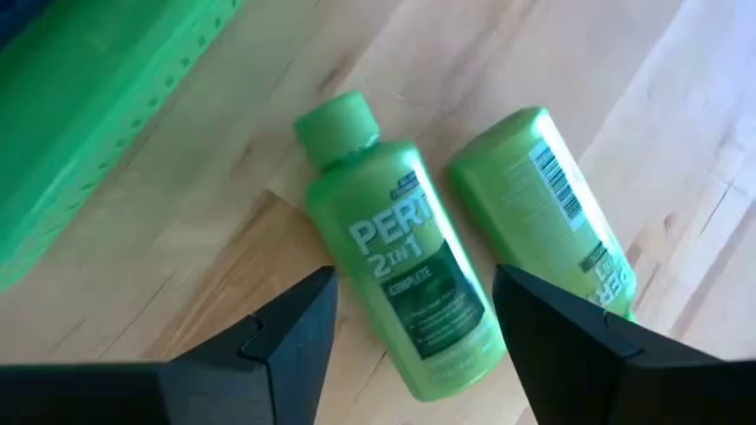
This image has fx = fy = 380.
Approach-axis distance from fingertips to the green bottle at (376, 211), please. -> Roughly 0.5 centimeters.
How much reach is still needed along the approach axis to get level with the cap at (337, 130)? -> Roughly 1.3 centimeters.
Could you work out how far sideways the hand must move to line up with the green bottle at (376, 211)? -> 1.3 centimeters to the left.
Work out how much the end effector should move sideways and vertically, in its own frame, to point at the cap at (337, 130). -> 2.4 centimeters to the left; 3.9 centimeters up.
